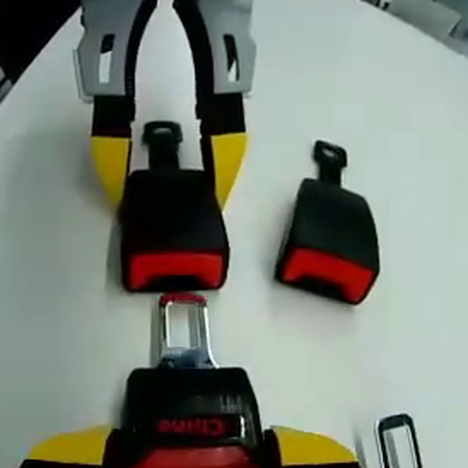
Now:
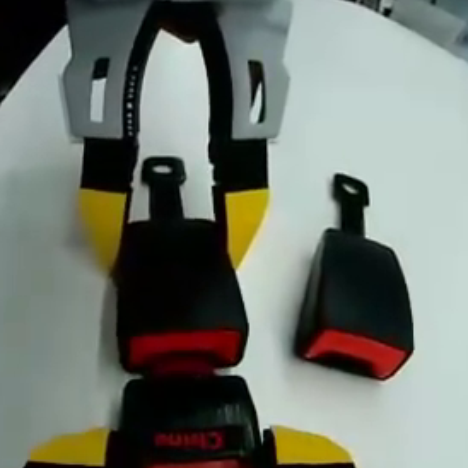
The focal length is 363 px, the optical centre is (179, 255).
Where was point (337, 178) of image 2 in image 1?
[318, 144]
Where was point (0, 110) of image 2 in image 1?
[14, 89]
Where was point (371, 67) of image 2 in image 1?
[361, 54]
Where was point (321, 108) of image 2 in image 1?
[308, 87]
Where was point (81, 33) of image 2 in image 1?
[92, 14]
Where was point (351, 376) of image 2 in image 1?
[325, 300]
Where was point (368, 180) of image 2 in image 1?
[347, 147]
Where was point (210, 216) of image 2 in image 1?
[200, 166]
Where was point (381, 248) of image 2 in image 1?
[354, 196]
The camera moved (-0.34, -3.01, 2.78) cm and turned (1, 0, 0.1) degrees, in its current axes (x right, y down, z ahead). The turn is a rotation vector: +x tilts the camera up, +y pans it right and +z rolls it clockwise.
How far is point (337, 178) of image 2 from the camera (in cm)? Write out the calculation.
Same point in image 1: (318, 144)
Lens distortion: too large to triangulate
Depth ≈ 25.0 cm
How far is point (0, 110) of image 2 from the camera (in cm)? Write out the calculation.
Same point in image 1: (14, 89)
Lens distortion: too large to triangulate
Depth ≈ 30.5 cm
